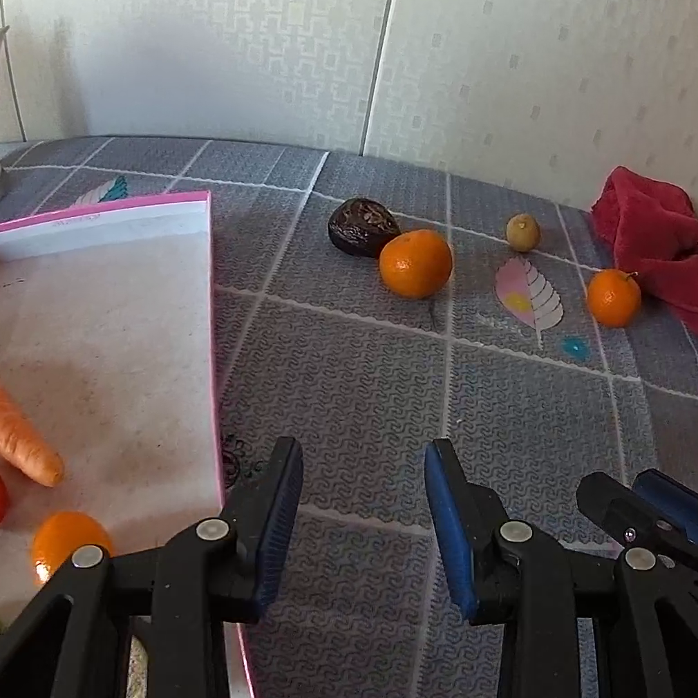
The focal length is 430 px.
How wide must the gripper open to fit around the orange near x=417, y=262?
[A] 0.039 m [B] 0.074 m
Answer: [A] 0.039 m
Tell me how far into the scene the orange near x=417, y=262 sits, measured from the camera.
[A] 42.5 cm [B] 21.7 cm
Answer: [B] 21.7 cm
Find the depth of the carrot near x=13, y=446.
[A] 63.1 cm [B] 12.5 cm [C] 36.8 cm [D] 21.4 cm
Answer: [B] 12.5 cm
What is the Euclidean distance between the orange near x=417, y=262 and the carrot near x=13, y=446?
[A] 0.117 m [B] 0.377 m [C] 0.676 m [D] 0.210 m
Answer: [D] 0.210 m
